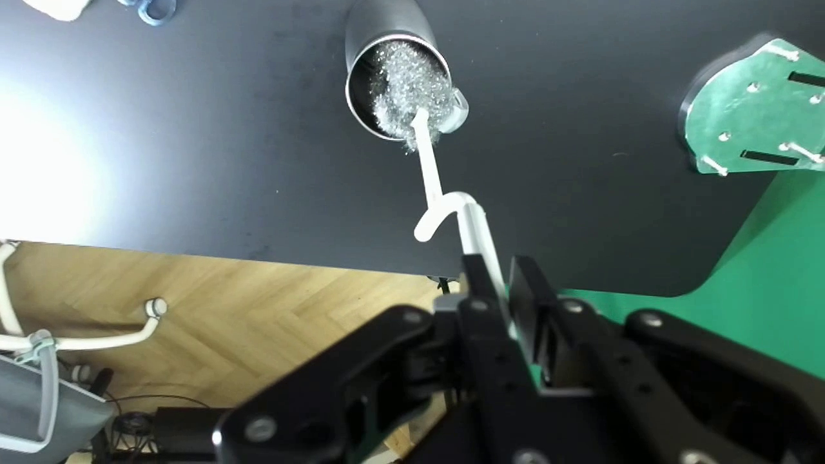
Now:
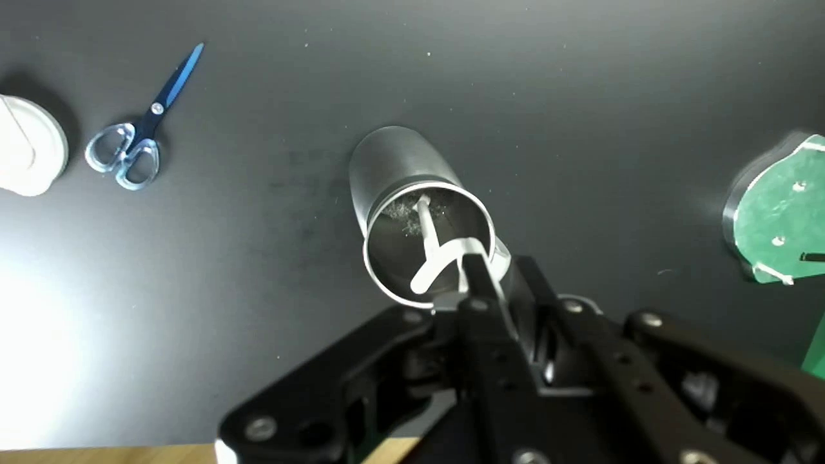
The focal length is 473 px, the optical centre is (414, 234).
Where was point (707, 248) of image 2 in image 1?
[661, 137]
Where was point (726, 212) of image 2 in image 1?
[682, 106]
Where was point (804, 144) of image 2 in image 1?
[766, 47]
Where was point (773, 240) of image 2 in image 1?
[720, 135]
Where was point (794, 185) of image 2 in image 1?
[749, 86]
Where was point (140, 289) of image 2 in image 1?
[160, 118]
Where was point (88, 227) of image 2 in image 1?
[114, 57]
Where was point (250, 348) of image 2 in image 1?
[253, 181]
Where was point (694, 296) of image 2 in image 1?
[642, 179]
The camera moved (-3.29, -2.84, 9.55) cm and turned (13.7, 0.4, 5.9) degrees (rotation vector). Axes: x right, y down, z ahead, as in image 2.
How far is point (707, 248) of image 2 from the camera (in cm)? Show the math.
In image 1: (661, 137)
Lens distortion: small
With the camera's turn undone = (661, 137) rotated by (-13.7, -0.4, -5.9) degrees = (645, 228)
Disparity in x = 645 - 707 = -62 px
Pixels from centre = 645 - 414 = 231 px
Depth = (focal length × move right - pixels from centre × move ahead) / disparity = (473 × (-3.29) - 231 × 9.55) / (-62) = (-1556.17 - 2206.05) / (-62) = -3762.22 / (-62) = 60.7 cm
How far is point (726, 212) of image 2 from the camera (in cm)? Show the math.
In image 1: (682, 106)
Lens distortion: small
With the camera's turn undone = (682, 106) rotated by (-13.7, -0.4, -5.9) degrees = (659, 197)
Disparity in x = 659 - 726 = -67 px
Pixels from centre = 659 - 414 = 245 px
Depth = (focal length × move right - pixels from centre × move ahead) / disparity = (473 × (-3.29) - 245 × 9.55) / (-67) = (-1556.17 - 2339.75) / (-67) = -3895.92 / (-67) = 58.1 cm
